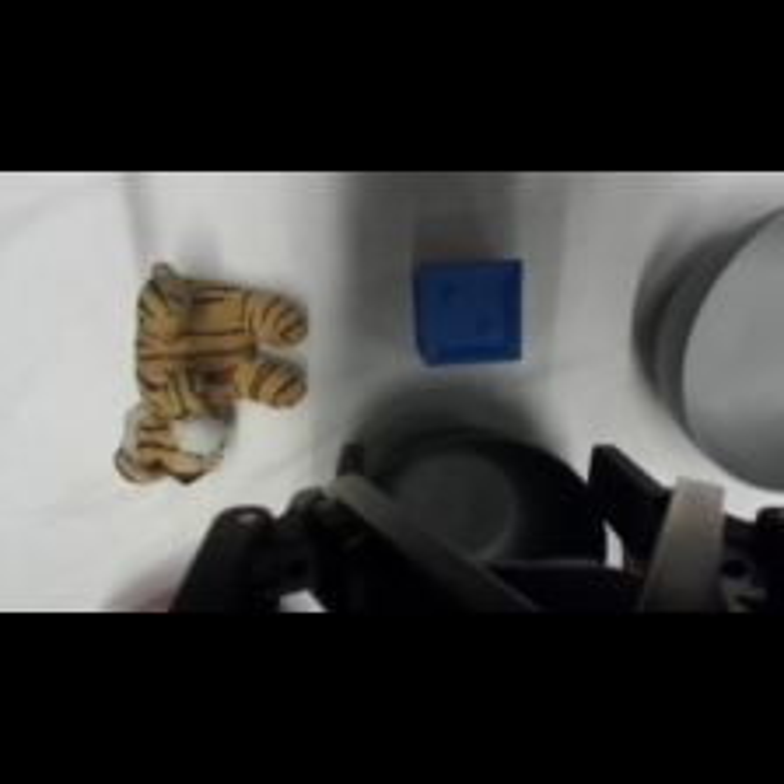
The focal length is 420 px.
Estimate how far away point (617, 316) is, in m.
0.289
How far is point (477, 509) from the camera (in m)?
0.319
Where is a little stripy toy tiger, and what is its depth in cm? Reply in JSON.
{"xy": [197, 341], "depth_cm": 23.9}
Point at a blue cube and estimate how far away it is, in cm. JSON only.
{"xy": [467, 313], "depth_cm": 23.5}
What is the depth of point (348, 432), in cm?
30.3
